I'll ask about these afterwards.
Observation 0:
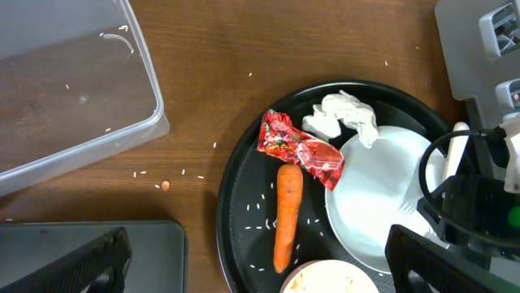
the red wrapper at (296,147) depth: 329 mm
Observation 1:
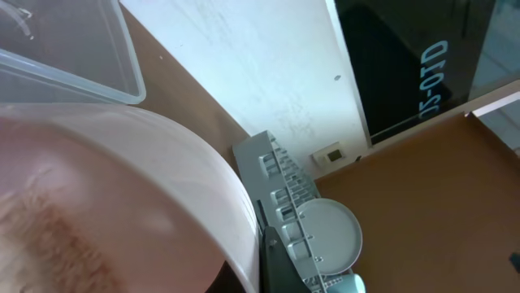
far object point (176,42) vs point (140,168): Point (176,42)
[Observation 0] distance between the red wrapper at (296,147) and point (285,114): 43 mm
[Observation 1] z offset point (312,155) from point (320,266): 457 mm
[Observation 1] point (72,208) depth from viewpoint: 114 mm
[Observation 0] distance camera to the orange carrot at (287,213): 314 mm
